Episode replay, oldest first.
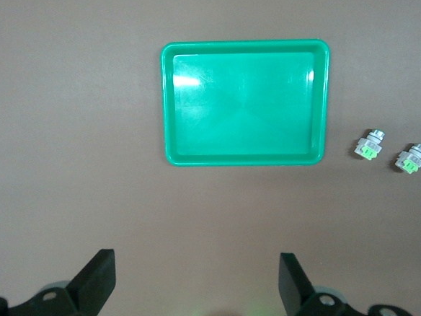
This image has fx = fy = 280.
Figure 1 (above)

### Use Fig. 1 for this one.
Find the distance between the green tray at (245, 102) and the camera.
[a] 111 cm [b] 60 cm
b

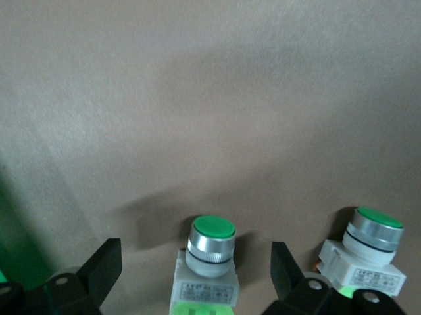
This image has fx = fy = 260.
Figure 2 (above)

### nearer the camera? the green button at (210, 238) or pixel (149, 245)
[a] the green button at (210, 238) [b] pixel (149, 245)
a

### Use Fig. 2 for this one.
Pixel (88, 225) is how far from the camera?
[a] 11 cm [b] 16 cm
b

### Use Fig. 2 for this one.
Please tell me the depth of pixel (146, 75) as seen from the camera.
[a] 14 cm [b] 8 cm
a

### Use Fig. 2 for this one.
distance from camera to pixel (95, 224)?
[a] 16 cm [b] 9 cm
a

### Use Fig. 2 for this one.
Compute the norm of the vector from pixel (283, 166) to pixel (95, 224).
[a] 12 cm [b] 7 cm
a

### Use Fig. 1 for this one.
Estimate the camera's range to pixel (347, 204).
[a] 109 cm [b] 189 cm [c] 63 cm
c

